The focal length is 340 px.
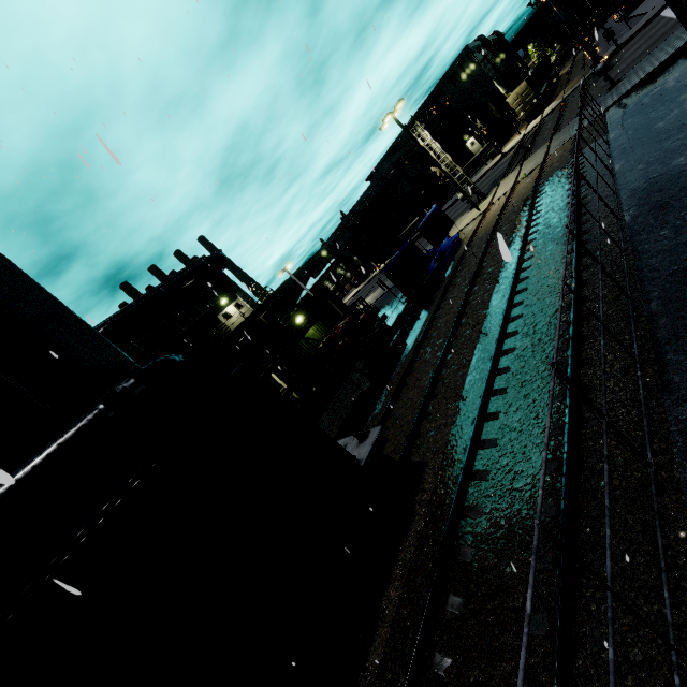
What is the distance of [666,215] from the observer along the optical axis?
8.89 m

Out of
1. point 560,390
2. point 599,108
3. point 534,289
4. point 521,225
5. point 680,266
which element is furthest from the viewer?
point 599,108

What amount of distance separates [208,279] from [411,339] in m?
21.7

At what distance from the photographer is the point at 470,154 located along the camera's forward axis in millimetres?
58250

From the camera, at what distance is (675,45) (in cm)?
1770

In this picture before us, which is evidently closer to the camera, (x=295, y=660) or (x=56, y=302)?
(x=295, y=660)

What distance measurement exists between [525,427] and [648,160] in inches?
433

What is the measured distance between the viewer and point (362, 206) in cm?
5853

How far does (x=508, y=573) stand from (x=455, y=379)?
6048 millimetres

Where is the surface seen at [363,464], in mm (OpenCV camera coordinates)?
(444, 2700, 7680)

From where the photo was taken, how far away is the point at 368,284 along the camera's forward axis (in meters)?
58.8

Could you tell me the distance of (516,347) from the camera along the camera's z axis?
909 centimetres

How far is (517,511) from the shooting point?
5.62 m

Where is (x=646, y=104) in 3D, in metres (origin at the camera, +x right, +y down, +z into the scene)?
(13.90, -10.95, 15.74)

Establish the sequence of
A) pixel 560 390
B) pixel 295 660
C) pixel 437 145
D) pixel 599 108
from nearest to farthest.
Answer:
1. pixel 295 660
2. pixel 560 390
3. pixel 599 108
4. pixel 437 145

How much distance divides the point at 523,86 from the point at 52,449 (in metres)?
54.5

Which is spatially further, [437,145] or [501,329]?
[437,145]

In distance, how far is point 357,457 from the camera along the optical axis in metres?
8.12

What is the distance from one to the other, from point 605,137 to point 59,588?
23556mm

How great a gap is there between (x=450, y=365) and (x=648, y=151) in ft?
33.2

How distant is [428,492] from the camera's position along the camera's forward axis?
784cm

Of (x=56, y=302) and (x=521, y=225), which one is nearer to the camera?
(x=56, y=302)

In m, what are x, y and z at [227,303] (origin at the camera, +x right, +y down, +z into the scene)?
(-10.59, -3.66, 31.23)
